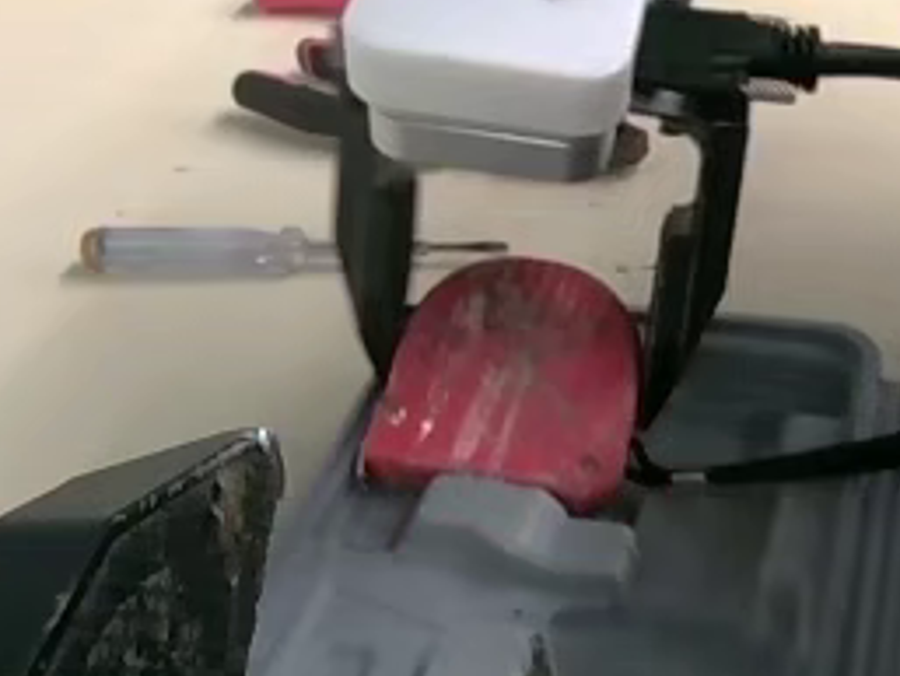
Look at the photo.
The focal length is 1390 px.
the tape measure width, estimated: 5.8 centimeters
nearer the camera, the tool case or the tape measure: the tool case
measured distance the tool case to the tape measure: 10.7 centimeters
